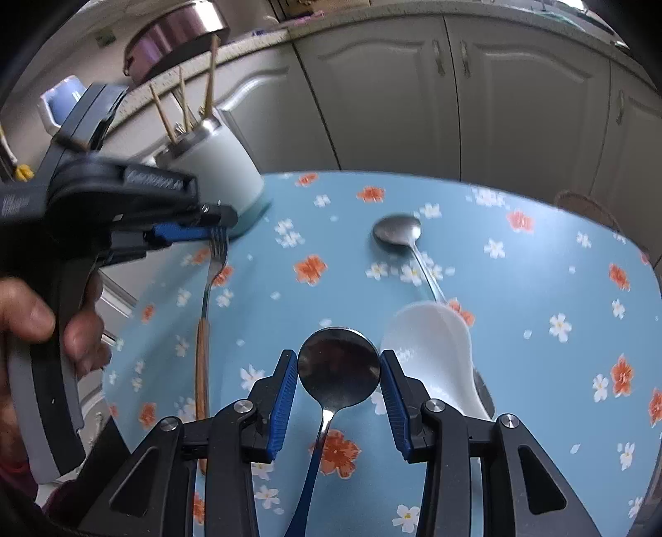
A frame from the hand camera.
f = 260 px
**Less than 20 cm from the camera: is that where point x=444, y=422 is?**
yes

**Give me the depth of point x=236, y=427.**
6.6 cm

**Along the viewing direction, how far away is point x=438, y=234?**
19.1 cm

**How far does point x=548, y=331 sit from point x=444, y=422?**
12.3 cm

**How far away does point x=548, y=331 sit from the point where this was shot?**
12.3 cm

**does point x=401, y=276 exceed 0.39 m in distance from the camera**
no

